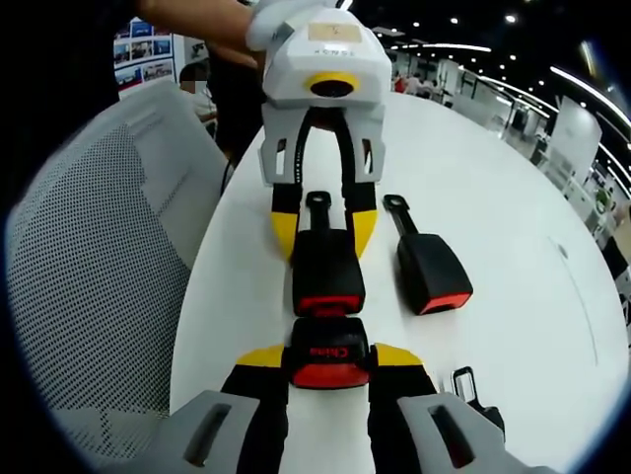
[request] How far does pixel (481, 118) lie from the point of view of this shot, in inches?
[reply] Looks like 42.2 in.
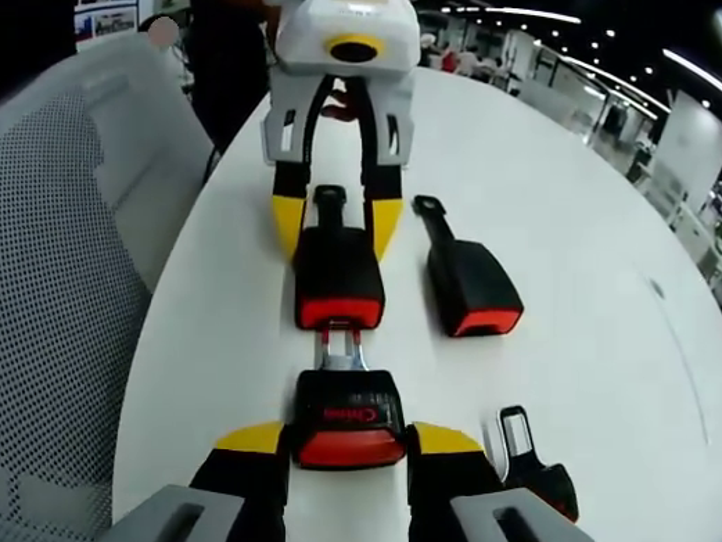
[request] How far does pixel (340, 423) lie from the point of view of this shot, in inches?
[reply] Looks like 4.2 in.
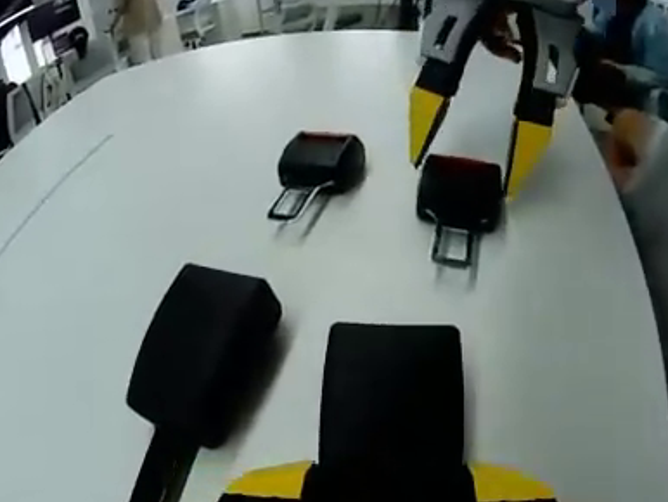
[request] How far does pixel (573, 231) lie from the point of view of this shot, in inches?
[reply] Looks like 8.1 in.
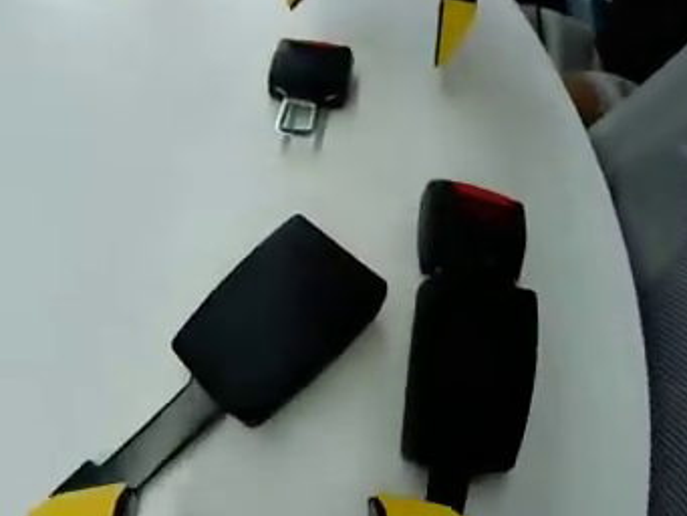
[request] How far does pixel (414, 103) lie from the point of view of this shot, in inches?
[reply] Looks like 10.7 in.
